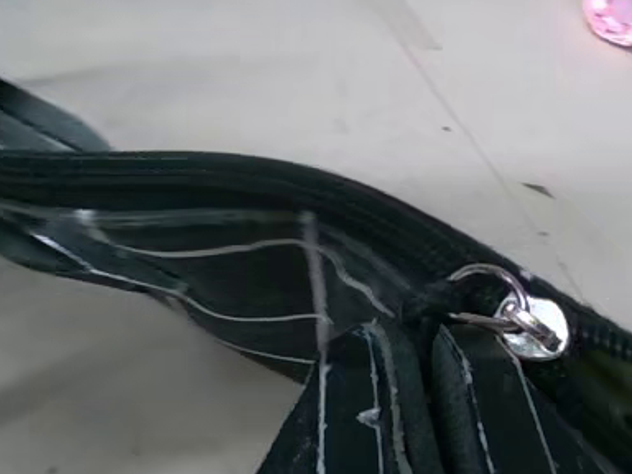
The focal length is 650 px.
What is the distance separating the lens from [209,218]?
112 millimetres

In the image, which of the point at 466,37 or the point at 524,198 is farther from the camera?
the point at 466,37

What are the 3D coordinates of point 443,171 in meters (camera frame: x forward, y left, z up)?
(0.291, -0.058, 0.029)

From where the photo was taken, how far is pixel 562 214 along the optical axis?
282 millimetres

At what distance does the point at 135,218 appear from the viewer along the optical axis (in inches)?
4.99

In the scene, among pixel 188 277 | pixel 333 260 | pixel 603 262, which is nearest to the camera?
pixel 333 260

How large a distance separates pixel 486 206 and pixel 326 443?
9.08 inches

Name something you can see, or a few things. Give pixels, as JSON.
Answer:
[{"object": "silver pull ring", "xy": [525, 321]}]

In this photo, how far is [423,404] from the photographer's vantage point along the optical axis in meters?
0.070

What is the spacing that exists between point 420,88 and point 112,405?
216mm

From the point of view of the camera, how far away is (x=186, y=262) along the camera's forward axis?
0.134 metres

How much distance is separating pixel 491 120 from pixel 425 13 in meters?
0.096

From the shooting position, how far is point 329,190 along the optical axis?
10.0 centimetres

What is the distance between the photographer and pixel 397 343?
8.2 centimetres

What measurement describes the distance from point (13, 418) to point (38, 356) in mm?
22

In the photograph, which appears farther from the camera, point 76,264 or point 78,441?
point 78,441

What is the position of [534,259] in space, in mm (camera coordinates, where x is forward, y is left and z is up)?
(263, -91, -10)

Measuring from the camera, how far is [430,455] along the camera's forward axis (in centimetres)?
6.4
